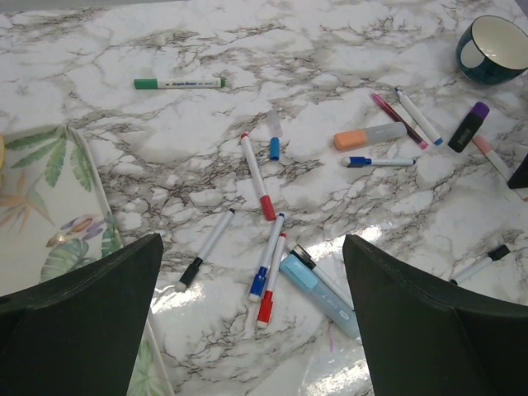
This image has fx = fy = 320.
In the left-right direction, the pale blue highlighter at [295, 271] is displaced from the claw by 0.040 metres right.
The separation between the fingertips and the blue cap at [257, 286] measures 0.225 metres.
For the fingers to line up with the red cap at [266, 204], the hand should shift 0.007 metres right.
